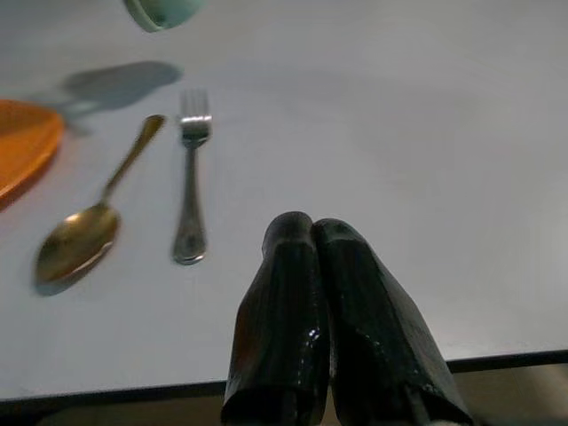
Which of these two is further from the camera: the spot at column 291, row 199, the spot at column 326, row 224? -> The spot at column 291, row 199.
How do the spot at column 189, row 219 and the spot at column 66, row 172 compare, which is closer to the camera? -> The spot at column 189, row 219.
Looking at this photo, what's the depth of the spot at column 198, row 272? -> About 0.208 m.
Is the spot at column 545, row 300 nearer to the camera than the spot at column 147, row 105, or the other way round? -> The spot at column 545, row 300.
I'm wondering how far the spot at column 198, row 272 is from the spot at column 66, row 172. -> About 0.147 m.
